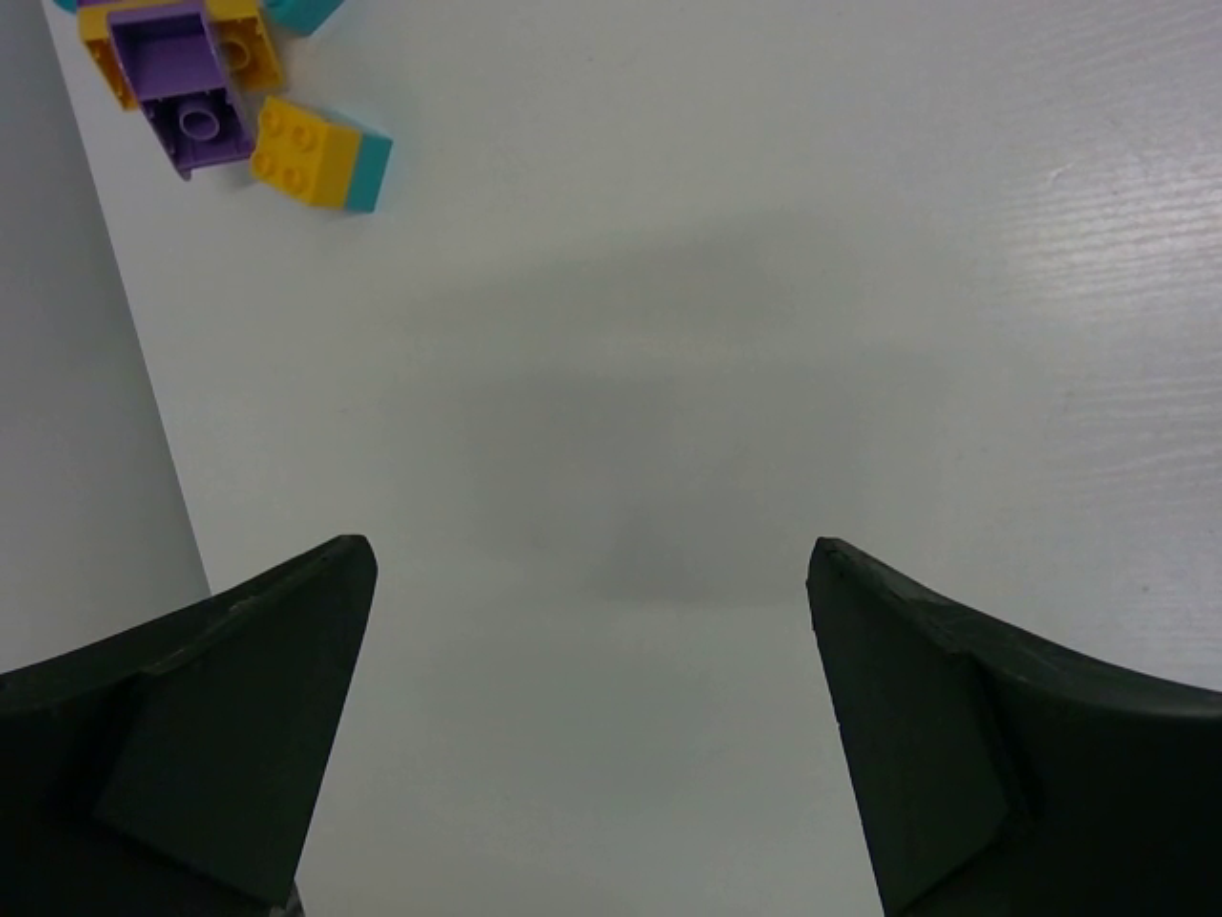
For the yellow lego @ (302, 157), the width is 0.04 meters.
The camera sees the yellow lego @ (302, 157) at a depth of 0.28 meters.
